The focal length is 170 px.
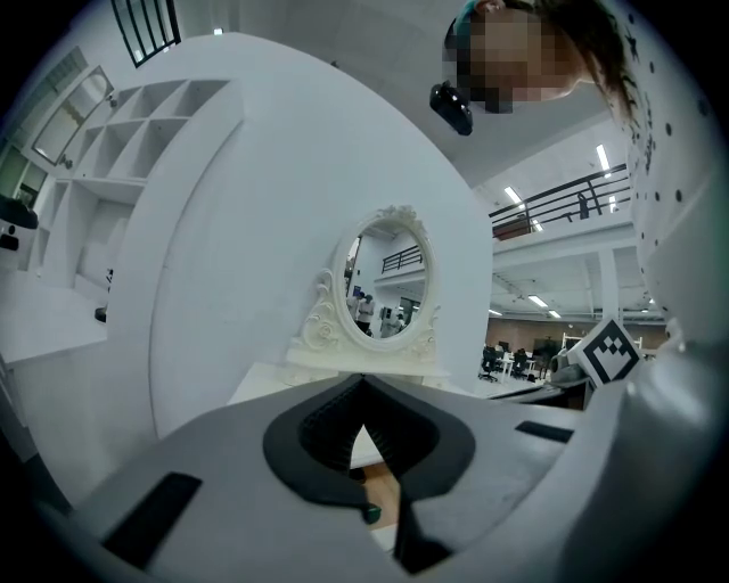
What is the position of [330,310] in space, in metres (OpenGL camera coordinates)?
(-0.128, -0.072, -0.665)

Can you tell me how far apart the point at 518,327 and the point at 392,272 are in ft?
21.437

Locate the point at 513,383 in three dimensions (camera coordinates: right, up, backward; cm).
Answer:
(451.2, -275.8, -386.2)

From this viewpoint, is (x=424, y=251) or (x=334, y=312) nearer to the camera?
(x=334, y=312)

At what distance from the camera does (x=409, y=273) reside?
87.0 centimetres

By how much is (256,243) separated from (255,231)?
50 mm

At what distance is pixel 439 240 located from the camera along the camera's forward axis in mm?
944

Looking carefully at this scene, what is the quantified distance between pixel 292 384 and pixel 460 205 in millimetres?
1421

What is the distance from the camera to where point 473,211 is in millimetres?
1121

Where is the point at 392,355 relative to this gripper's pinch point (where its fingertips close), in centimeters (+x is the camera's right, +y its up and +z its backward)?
(12.5, -24.1, -64.9)

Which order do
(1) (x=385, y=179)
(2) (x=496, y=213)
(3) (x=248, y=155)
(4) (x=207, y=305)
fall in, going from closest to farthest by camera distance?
(4) (x=207, y=305)
(3) (x=248, y=155)
(1) (x=385, y=179)
(2) (x=496, y=213)

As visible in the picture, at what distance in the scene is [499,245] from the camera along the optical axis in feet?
9.345

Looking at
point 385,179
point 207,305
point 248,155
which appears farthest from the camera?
point 385,179

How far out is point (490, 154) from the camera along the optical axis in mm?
2940

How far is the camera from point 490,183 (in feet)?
11.821

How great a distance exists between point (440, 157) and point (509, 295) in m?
4.485

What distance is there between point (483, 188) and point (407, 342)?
543.2cm

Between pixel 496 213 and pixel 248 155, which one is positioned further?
pixel 496 213

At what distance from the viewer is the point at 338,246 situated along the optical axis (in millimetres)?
705

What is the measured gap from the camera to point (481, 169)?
3.403 meters

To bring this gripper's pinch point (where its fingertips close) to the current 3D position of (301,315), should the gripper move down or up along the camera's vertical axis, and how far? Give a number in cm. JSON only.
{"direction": "down", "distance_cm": 4.4}

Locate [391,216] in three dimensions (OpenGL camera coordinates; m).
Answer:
(0.132, 0.360, -0.778)

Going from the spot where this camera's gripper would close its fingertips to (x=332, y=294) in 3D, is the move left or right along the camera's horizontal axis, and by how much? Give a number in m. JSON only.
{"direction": "left", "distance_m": 0.132}

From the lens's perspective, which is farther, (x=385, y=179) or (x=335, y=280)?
(x=385, y=179)

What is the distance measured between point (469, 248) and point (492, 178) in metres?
4.466

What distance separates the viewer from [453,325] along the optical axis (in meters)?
0.956

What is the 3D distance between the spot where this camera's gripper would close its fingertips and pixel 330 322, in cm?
57.7
